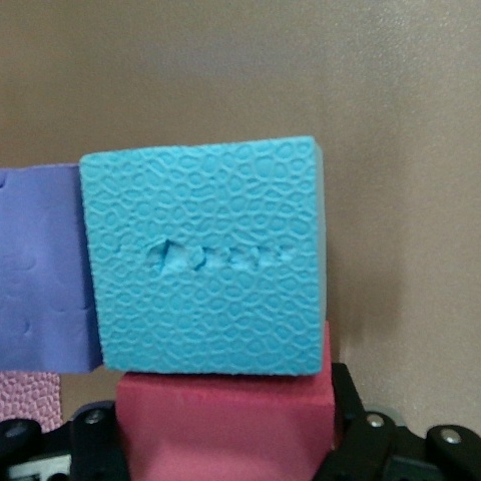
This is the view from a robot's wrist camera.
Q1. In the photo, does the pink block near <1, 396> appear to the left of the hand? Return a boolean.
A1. true

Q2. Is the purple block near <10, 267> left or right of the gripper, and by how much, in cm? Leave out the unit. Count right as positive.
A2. -6.2

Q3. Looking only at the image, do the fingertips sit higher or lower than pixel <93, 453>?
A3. higher

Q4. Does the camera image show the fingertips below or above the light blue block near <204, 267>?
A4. below

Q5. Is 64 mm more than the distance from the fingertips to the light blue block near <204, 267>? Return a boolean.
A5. false

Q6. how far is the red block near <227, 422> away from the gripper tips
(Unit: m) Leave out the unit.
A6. 0.062

